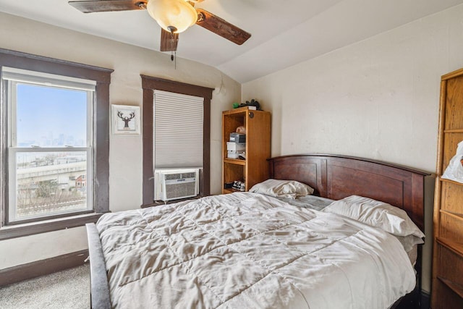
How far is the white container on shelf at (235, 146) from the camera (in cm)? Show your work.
Edge pixels: (226, 146), (245, 147)
Physical span ~ 28.6 cm
Span in pixels = sqrt((245 - 226)**2 + (147 - 146)**2) = 19 px
Focal length ~ 220 px
Distance from the camera = focal length * physical span / span in pixels = 220 * 28.6 / 19 = 331.2 cm
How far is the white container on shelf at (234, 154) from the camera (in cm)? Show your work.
Edge pixels: (227, 154), (244, 155)
Physical span ~ 27.8 cm
Span in pixels = sqrt((244 - 227)**2 + (155 - 154)**2) = 17 px
Distance from the camera = focal length * physical span / span in pixels = 220 * 27.8 / 17 = 359.8 cm
